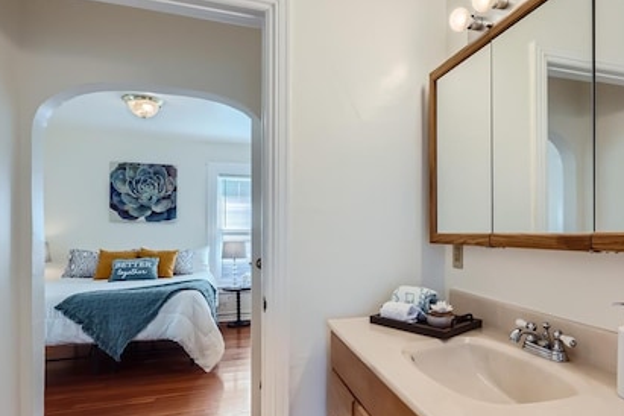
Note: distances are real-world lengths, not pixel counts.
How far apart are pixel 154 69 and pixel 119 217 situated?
3607mm

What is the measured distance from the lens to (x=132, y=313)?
3.46 meters

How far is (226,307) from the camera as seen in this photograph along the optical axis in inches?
204

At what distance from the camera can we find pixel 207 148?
5.68 meters

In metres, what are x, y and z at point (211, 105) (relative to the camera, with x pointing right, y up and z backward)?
(-0.91, 0.97, -4.16)

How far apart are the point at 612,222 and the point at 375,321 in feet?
2.69

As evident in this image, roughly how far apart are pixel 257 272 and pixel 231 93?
99 cm

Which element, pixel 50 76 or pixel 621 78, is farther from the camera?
pixel 50 76

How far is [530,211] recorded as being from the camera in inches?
44.3

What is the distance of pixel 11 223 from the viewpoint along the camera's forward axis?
193 centimetres

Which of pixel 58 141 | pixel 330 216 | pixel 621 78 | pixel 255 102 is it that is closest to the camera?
pixel 621 78

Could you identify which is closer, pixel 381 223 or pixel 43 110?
pixel 381 223

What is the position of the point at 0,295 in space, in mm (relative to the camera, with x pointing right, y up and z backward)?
(-1212, -354, -1840)

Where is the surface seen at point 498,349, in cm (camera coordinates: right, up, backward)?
(55, -41, -111)

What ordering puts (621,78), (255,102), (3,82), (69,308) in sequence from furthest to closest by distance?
(69,308)
(255,102)
(3,82)
(621,78)

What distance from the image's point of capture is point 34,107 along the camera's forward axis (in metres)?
2.04

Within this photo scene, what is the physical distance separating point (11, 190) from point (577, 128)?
2137 millimetres

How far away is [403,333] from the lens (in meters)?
1.31

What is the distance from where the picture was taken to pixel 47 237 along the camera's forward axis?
17.4 ft

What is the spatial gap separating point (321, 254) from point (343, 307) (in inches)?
8.9

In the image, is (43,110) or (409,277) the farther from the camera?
(43,110)

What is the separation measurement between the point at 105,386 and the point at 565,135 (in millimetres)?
3464

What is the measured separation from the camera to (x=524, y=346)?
1.06 meters
